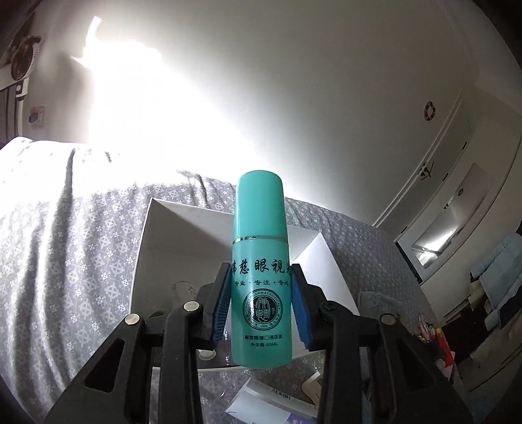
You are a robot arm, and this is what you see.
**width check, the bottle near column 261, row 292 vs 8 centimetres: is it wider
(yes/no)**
no

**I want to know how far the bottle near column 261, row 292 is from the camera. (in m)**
The range from the camera to the bottle near column 261, row 292 is 0.099 metres.

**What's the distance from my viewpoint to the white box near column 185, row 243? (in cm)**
The white box near column 185, row 243 sits 31.3 centimetres from the camera.

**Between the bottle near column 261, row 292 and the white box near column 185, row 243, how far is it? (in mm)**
The Euclidean distance from the white box near column 185, row 243 to the bottle near column 261, row 292 measures 244 millimetres.

